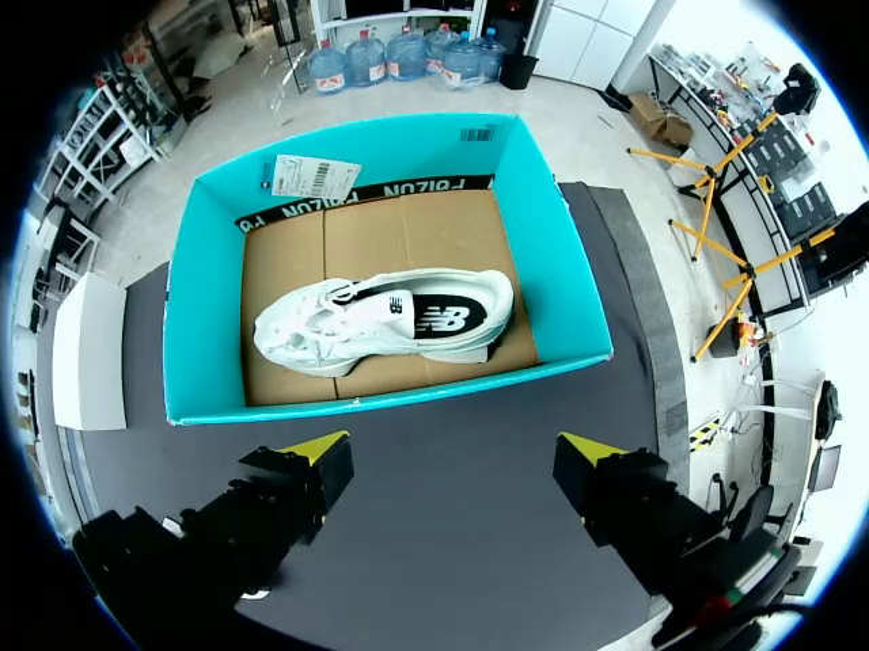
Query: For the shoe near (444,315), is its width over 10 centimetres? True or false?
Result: False
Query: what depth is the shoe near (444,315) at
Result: About 30.3 centimetres
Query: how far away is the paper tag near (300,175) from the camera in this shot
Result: About 27.5 centimetres
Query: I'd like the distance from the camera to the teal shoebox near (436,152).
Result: About 29.9 centimetres
